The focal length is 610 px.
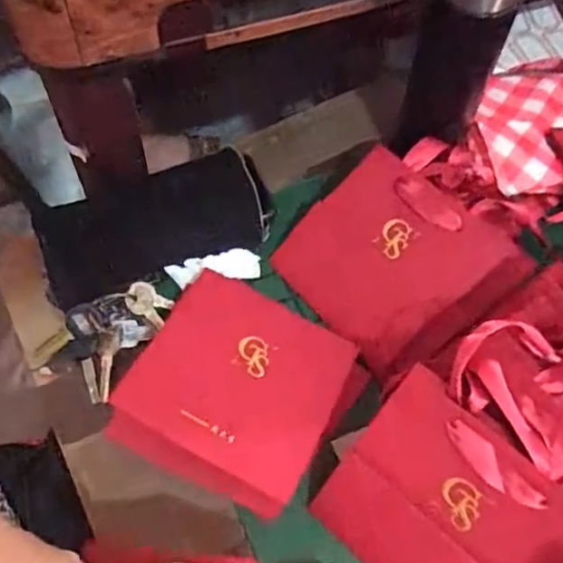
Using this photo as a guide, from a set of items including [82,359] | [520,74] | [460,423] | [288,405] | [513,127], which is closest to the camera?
[460,423]

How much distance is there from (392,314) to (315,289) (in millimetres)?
67

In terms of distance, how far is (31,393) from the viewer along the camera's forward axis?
0.996 meters

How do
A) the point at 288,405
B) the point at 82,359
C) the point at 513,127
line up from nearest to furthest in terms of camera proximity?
the point at 288,405 → the point at 82,359 → the point at 513,127

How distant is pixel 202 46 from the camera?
0.475 meters

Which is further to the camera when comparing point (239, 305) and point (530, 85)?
point (530, 85)

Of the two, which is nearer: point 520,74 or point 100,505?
point 100,505

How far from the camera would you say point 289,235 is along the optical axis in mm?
527

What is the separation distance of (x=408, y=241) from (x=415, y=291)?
4.0 centimetres

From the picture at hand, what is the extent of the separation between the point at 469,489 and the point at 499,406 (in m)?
0.054

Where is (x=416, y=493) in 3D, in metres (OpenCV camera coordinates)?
(0.085, 0.135, 0.399)

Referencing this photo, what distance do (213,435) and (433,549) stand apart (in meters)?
0.159

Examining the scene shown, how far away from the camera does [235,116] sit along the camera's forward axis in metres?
0.596

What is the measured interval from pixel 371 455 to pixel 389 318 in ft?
0.413

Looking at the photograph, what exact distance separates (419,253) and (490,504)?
0.196 m

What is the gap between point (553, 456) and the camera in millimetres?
365

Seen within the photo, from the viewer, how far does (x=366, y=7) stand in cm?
49.6

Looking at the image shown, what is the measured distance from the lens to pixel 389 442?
0.399 meters

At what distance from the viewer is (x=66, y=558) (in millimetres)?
343

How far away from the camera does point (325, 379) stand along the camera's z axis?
1.483ft

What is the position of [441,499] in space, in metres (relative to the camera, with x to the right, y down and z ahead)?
(0.099, 0.135, 0.392)

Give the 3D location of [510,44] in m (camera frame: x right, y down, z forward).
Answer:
(0.247, -0.256, 0.679)

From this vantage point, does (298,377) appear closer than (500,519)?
No
